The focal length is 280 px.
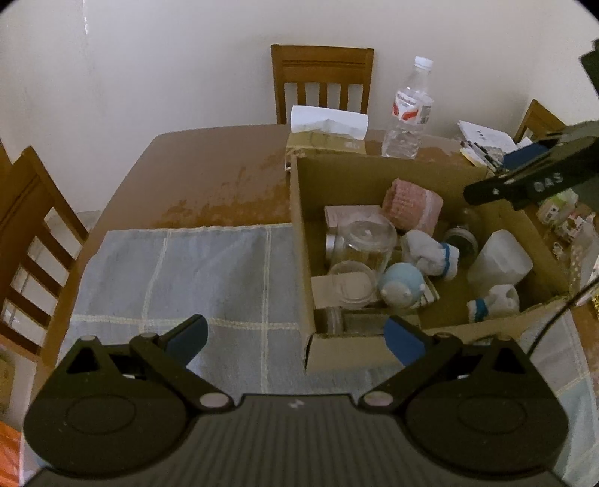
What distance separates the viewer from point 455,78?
89.8cm

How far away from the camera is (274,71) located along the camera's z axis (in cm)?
86.1

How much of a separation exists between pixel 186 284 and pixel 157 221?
0.141 m

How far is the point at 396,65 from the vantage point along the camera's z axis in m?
0.887

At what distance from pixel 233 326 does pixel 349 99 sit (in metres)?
1.018

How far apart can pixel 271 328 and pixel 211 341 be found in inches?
2.55

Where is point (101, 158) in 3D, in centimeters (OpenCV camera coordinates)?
(-99.5, -47.6, 111.0)

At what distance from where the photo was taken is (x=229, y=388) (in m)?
0.240

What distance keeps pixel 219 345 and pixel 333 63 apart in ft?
3.335

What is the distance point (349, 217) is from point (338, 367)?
0.189 meters

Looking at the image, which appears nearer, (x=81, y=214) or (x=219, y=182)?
(x=219, y=182)

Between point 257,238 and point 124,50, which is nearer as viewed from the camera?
point 257,238

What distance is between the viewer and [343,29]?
30.81 inches

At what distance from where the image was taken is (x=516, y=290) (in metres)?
0.276

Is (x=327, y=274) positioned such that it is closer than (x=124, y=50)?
Yes

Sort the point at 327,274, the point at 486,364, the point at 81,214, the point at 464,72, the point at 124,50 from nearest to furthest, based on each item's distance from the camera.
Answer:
the point at 486,364
the point at 327,274
the point at 124,50
the point at 464,72
the point at 81,214

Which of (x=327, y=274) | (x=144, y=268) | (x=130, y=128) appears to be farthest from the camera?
(x=130, y=128)

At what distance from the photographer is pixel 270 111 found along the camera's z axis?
105.0 centimetres

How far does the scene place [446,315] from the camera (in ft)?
0.954

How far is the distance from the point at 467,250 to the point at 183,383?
353mm

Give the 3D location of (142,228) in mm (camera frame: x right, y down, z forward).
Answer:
(-233, -35, 377)

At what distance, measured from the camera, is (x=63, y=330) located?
0.846 feet

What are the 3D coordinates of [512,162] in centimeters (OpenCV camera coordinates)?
(23.0, -9.6, 22.0)
